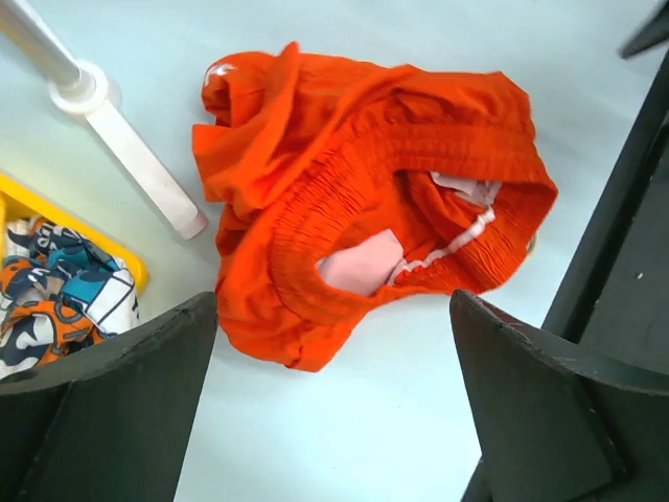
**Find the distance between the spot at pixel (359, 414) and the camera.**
0.401m

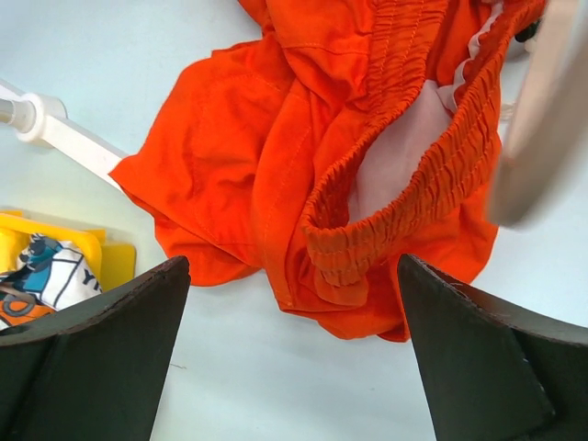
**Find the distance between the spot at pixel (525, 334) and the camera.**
0.068m

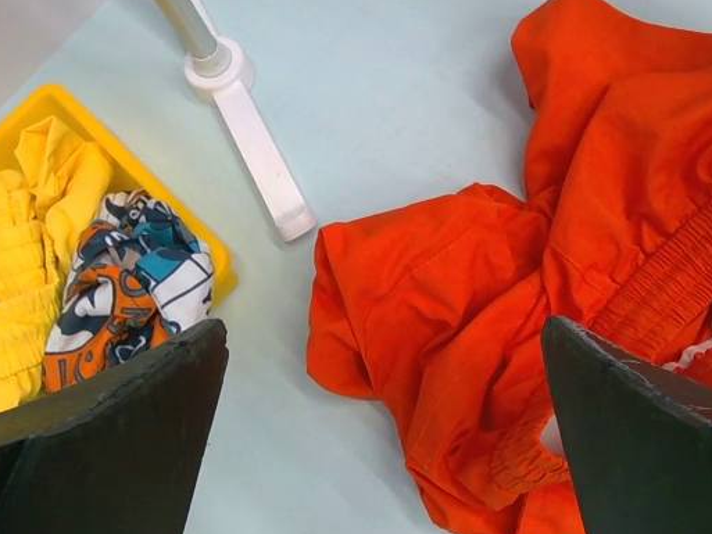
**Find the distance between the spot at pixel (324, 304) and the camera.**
0.373m

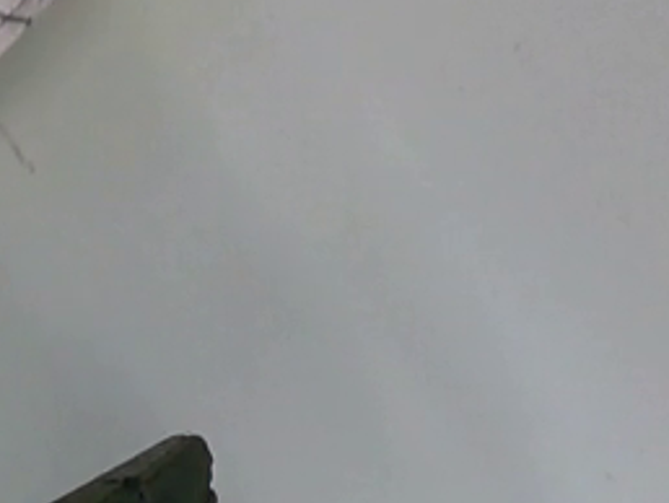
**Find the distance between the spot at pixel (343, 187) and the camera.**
0.378m

